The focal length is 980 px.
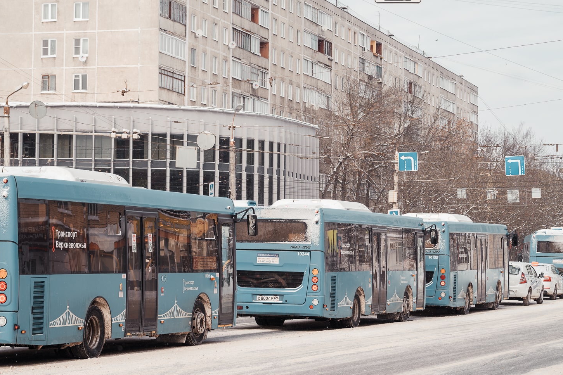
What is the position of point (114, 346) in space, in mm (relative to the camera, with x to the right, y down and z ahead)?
(-3037, 2903, 17829)

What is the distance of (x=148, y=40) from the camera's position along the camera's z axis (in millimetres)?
61842

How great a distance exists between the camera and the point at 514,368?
14.6m

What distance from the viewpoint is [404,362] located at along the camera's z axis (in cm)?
1524

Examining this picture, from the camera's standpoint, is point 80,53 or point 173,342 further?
point 80,53

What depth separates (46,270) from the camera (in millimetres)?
13846

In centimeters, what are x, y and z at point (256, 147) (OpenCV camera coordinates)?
(-164, -266, 6478)

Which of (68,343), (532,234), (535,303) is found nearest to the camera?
(68,343)

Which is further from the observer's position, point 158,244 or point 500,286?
point 500,286

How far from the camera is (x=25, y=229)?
13.5 m

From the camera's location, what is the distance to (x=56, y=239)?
46.3ft

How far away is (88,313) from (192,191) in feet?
153

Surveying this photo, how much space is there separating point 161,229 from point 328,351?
11.8 feet

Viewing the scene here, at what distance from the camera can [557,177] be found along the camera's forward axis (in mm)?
79776

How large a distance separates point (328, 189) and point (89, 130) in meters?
17.0

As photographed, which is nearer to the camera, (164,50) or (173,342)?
(173,342)

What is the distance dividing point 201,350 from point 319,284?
5.95m

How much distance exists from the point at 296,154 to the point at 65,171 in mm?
50833

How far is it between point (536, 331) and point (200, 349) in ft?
30.8

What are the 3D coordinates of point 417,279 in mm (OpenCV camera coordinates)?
(4075, 2752, 29336)

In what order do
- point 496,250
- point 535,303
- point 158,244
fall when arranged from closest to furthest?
point 158,244 < point 496,250 < point 535,303

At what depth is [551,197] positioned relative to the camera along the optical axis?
7588 centimetres

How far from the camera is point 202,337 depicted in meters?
18.6
